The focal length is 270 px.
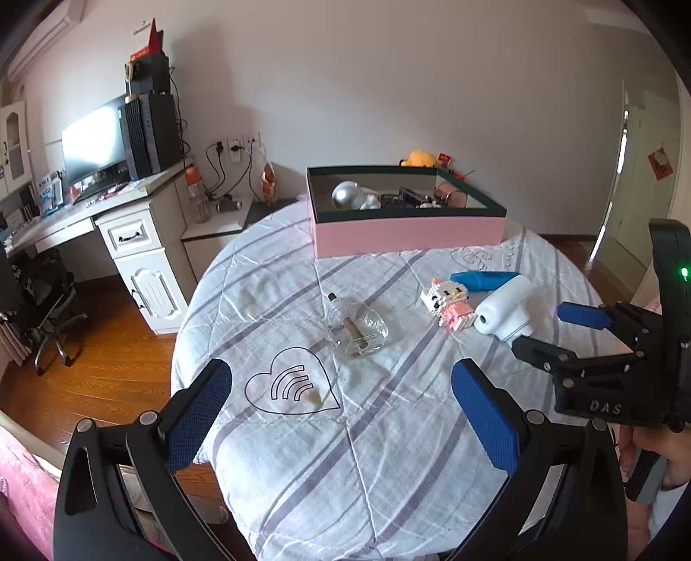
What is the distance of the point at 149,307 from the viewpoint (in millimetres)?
1013

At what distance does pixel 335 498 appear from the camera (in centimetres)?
12.1

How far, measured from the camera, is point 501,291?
20.5cm

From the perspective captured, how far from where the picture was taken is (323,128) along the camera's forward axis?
119.3 centimetres

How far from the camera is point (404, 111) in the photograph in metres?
1.18

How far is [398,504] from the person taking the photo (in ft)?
0.38

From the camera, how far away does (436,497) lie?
11.4cm

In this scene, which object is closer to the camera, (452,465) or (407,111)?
(452,465)

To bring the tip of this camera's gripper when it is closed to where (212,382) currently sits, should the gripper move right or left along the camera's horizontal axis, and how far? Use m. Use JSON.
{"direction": "left", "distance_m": 0.048}

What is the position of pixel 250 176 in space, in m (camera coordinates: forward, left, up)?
(1.270, 0.469, 0.566)

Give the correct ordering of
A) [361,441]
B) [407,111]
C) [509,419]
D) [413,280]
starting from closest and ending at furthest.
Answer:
1. [509,419]
2. [361,441]
3. [413,280]
4. [407,111]

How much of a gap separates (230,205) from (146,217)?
0.46 metres

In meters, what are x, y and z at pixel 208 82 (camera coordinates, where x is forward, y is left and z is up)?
(0.916, 0.650, 1.004)

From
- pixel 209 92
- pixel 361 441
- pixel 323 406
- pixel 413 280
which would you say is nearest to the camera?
pixel 361 441

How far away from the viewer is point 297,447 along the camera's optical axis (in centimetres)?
14.8

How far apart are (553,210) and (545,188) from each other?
28.3 cm

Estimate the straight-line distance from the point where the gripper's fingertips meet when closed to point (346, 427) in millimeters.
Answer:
68

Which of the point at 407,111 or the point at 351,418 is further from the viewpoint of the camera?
the point at 407,111

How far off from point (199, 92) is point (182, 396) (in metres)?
1.47

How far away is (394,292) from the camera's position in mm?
271

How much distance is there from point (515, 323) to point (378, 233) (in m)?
0.19

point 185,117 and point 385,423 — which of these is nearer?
point 385,423

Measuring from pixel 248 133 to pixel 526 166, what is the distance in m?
1.85

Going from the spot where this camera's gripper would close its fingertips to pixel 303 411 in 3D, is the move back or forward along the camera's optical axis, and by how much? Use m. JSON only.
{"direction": "forward", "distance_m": 0.039}

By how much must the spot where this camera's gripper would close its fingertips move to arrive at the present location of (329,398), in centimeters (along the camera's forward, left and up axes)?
(4.7, 0.7, -4.7)

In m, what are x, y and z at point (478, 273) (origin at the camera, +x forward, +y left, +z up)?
(0.271, -0.157, 0.011)

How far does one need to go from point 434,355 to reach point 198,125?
4.768 ft
